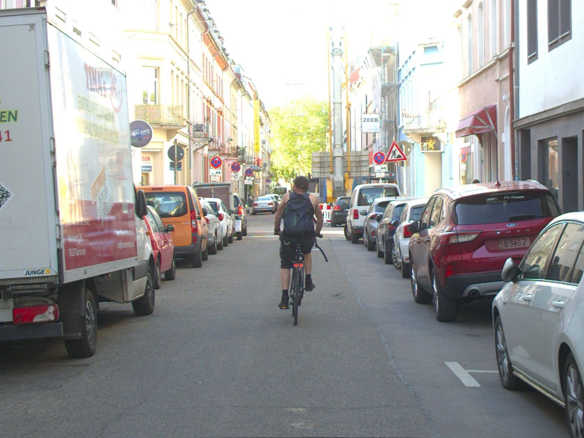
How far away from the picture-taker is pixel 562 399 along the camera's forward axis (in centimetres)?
835

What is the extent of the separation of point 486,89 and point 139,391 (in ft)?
101

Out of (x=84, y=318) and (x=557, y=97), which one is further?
(x=557, y=97)

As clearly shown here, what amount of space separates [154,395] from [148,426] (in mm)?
1481

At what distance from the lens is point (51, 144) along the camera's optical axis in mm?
10896

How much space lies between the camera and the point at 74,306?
12.0m

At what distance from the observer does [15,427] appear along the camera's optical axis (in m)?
8.65

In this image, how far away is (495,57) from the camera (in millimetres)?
38810

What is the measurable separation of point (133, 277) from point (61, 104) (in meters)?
4.83

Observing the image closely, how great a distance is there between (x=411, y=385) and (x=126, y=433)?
2.90 m

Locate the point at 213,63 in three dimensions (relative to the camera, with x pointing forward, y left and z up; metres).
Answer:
(79.37, 4.98, 9.79)

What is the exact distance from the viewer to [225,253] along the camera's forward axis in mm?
32285

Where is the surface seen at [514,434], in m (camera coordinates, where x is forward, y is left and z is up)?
(8.16, -1.46, -1.40)

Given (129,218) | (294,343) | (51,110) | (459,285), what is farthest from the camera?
(459,285)

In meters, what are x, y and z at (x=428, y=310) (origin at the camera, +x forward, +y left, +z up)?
(16.96, -1.85, -1.23)

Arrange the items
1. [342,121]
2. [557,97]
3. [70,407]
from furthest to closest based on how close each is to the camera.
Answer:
[342,121], [557,97], [70,407]

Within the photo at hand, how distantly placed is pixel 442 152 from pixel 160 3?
50.0 ft

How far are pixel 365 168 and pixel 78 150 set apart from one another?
2303 inches

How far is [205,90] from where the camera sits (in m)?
74.2

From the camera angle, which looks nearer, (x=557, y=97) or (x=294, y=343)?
(x=294, y=343)

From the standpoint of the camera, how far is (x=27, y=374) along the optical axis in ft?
37.9

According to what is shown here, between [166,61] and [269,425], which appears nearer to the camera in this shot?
[269,425]

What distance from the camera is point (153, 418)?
865 cm
